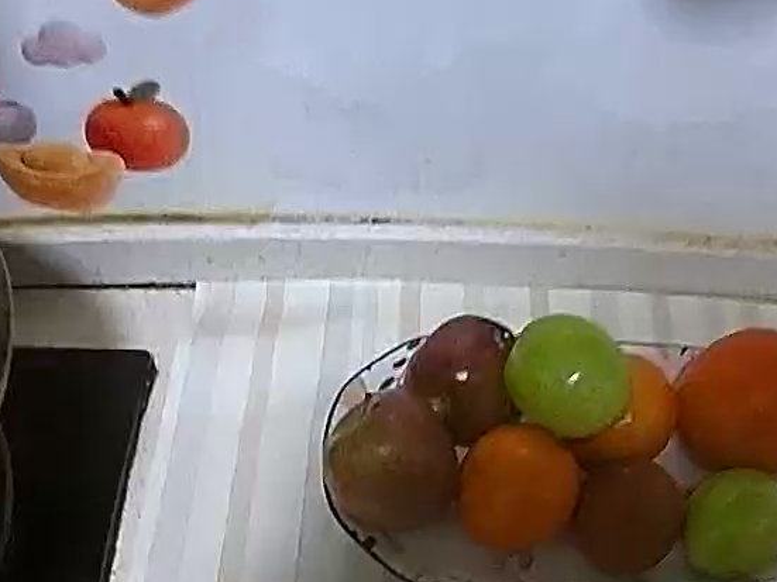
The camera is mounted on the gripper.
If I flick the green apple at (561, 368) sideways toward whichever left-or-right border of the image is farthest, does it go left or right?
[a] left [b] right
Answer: a
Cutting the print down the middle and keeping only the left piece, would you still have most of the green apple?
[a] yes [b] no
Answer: b
